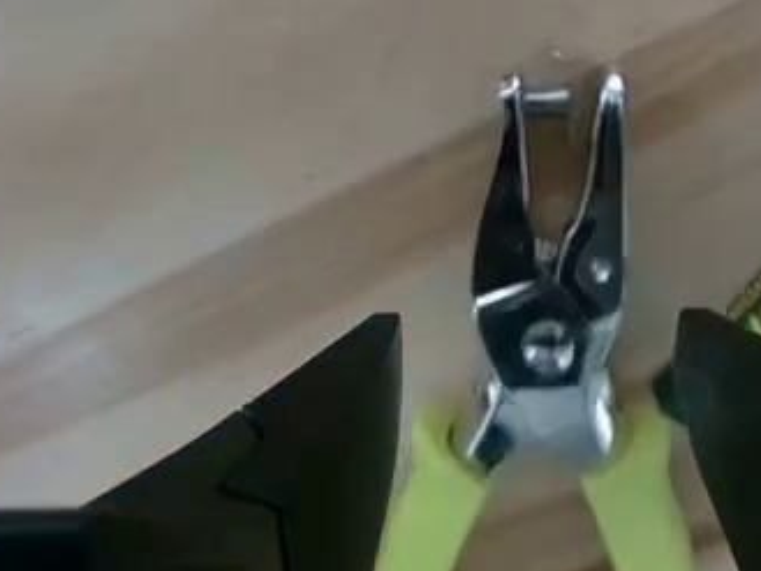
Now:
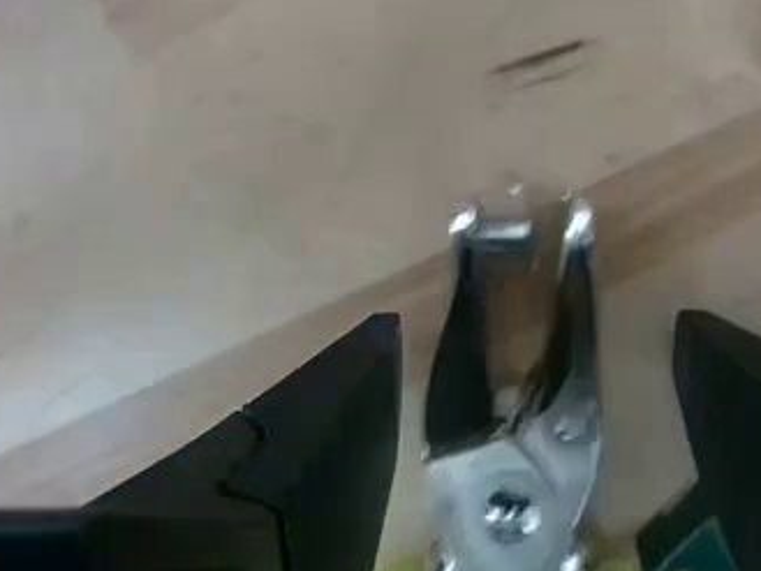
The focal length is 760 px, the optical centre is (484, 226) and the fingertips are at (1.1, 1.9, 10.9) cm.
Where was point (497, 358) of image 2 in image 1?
[537, 213]
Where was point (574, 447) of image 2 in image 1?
[605, 289]
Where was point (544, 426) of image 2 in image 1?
[578, 271]
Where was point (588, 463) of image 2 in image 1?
[617, 305]
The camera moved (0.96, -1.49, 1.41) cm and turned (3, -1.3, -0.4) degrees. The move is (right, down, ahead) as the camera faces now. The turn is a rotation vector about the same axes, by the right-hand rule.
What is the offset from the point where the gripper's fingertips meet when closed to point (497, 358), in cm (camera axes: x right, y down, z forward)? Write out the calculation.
Match in image 1: (537, 213)
Lens distortion: small
Corrected for the turn = (537, 213) rotated by (-3, 1.3, 0.4) degrees = (554, 253)
Shift in y = 253 - 358 = -105 px
Pixels from centre = 253 - 226 = 27 px
Depth = (focal length * move down - pixels from centre * move ahead) / shift = (760 * (-1.49) - 27 * 1.41) / (-105) = (-1132.4 - 38.07) / (-105) = -1170.47 / (-105) = 11.1 cm
Right of the camera = (x - centre x) * depth / focal length = (497 - 484) * 11.1 / 760 = 0.2 cm
Down from the camera = (y - centre y) * depth / focal length = (358 - 226) * 11.1 / 760 = 1.9 cm
From the fingertips = (right, down, depth) - fingertips = (0.2, 1.9, 11.1) - (1.1, 1.9, 10.9) = (-0.9, 0.0, 0.2) cm
Would the fingertips close on that exact spot? yes
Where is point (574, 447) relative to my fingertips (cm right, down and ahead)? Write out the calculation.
Match in image 1: (605, 289)
Lens distortion: small
Corrected for the turn = (605, 289) rotated by (-3, 1.3, 0.4) degrees = (623, 331)
Shift in y = 331 - 447 = -116 px
Pixels from centre = 331 - 226 = 105 px
Depth = (focal length * move down - pixels from centre * move ahead) / shift = (760 * (-1.49) - 105 * 1.41) / (-116) = (-1132.4 - 148.05) / (-116) = -1280.45 / (-116) = 11.0 cm
Right of the camera = (x - centre x) * depth / focal length = (574 - 484) * 11.0 / 760 = 1.3 cm
Down from the camera = (y - centre y) * depth / focal length = (447 - 226) * 11.0 / 760 = 3.2 cm
From the fingertips = (right, down, depth) - fingertips = (1.3, 3.2, 11.0) - (1.1, 1.9, 10.9) = (0.2, 1.3, 0.1) cm
Would the fingertips close on that exact spot? maybe
